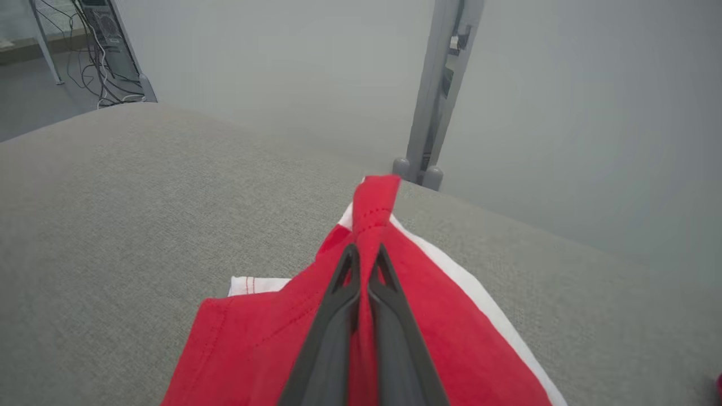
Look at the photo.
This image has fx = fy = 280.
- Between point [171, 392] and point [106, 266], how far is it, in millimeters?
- 130 mm or so.
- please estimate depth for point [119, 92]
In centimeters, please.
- Around 136 cm.
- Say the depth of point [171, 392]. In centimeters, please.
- Depth: 15 cm.
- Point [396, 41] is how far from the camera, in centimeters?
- It's roughly 49 cm from the lens.
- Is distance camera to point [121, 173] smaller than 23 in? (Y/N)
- Y
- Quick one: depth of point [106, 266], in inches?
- It's 9 in away.
